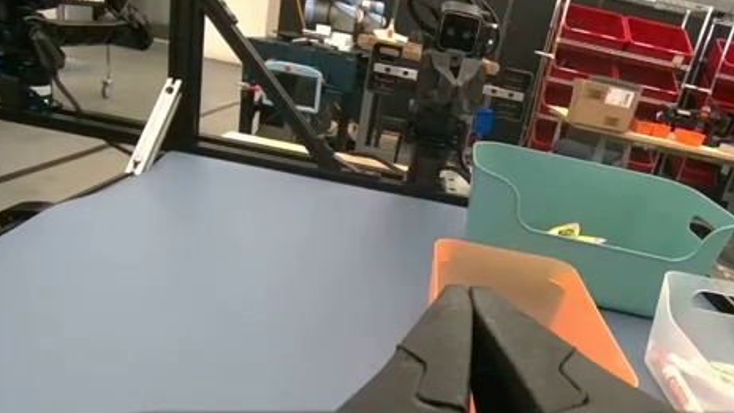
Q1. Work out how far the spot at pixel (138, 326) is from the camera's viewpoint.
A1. 0.385 m

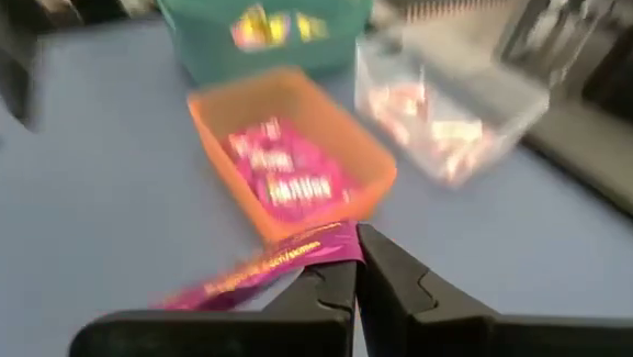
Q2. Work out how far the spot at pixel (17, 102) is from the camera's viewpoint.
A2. 0.180 m

